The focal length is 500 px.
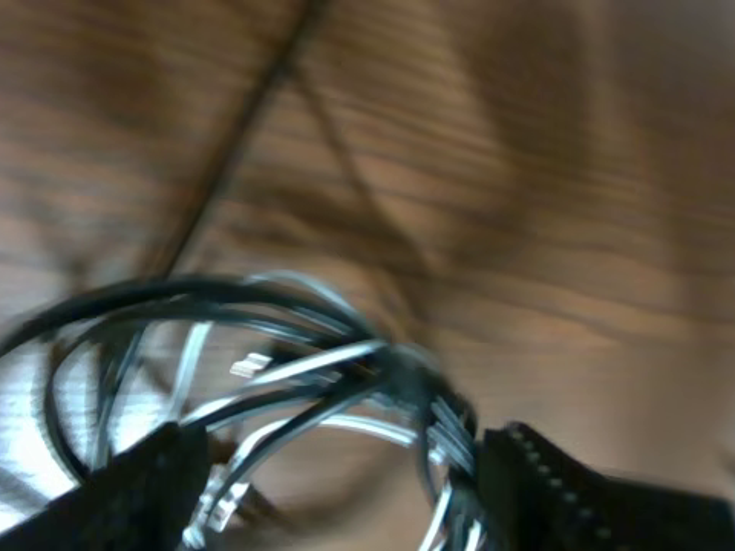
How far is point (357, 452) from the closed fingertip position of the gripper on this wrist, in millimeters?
130

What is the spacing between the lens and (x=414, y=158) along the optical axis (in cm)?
18.9

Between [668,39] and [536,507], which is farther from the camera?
[668,39]

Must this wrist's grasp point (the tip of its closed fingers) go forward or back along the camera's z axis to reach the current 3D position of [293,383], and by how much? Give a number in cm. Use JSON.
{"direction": "forward", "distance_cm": 9.2}

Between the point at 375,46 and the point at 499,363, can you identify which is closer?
the point at 375,46

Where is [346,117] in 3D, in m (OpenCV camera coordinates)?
(-0.007, -0.055, 0.172)

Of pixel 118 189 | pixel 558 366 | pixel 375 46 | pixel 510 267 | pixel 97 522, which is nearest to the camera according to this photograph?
pixel 97 522

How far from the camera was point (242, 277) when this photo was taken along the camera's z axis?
0.559 ft

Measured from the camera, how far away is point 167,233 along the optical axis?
0.155 metres

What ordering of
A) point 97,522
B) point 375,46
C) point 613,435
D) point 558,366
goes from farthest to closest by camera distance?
1. point 613,435
2. point 558,366
3. point 375,46
4. point 97,522

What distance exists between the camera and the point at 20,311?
0.463 feet

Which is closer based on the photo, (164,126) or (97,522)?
(97,522)

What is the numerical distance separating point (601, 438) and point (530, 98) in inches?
8.21

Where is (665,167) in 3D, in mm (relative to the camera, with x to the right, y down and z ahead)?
(151, -55, 258)

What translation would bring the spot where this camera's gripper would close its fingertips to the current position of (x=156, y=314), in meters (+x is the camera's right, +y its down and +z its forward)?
(-0.062, -0.021, 0.060)

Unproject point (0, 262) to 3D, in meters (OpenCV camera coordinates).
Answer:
(-0.104, -0.004, 0.136)

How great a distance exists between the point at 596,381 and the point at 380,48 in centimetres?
21.7

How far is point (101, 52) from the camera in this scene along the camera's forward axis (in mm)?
133

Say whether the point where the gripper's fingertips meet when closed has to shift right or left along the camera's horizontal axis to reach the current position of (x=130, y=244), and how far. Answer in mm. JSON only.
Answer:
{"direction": "left", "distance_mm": 68}

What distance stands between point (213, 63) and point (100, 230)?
0.199ft

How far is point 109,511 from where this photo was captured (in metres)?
0.063

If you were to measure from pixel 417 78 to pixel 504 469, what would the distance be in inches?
5.46

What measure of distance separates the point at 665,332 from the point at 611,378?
1.81 inches

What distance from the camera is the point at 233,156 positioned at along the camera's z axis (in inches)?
6.21

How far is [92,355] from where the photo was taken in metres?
0.153

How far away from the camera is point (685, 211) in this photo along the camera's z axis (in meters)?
0.277

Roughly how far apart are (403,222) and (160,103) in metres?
0.096
